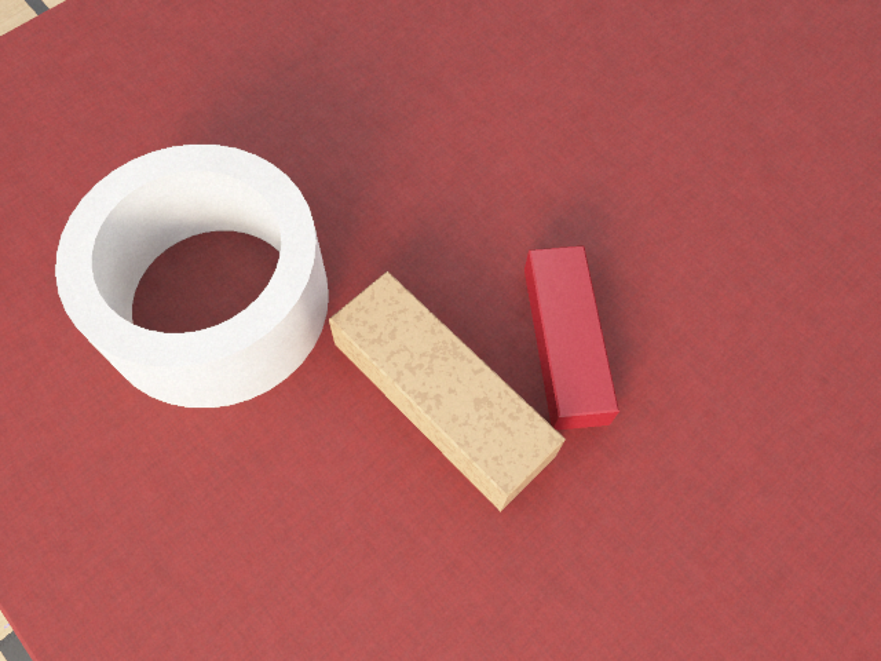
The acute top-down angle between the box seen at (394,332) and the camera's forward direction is 47°.
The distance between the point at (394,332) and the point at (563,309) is 0.075 m.
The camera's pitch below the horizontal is 66°.
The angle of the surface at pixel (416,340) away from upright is 90°.
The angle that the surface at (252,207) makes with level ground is 90°.
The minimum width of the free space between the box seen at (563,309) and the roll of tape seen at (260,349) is 0.093 m.
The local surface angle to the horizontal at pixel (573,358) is 0°.
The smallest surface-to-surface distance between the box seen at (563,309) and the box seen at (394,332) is 0.008 m.
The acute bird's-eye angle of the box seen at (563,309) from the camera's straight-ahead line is 9°.
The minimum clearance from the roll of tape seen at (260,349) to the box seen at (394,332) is 0.009 m.
